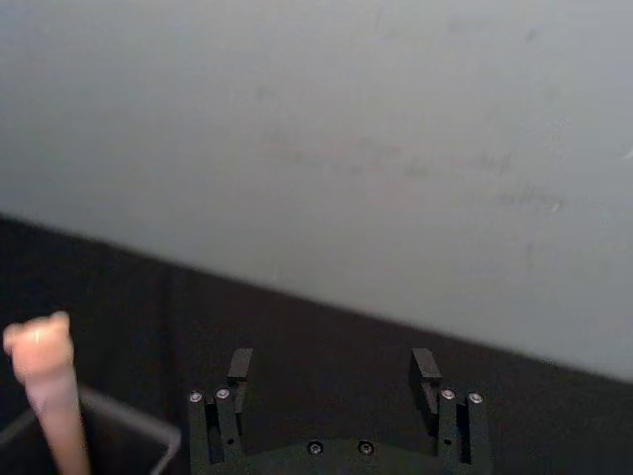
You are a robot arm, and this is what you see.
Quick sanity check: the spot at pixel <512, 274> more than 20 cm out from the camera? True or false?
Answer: true
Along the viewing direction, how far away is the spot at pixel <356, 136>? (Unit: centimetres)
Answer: From the viewpoint of this photo, the spot at pixel <356, 136> is 36.6 cm away.
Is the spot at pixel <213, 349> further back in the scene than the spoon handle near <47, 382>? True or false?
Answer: true
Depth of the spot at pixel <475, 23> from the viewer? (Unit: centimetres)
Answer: The distance from the camera to the spot at pixel <475, 23> is 29.8 cm.
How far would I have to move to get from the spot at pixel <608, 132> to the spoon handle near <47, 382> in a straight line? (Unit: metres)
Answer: Measured point to point, the spot at pixel <608, 132> and the spoon handle near <47, 382> are 0.386 m apart.
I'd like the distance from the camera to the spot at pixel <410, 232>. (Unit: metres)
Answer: The spot at pixel <410, 232> lies at roughly 0.386 m from the camera.
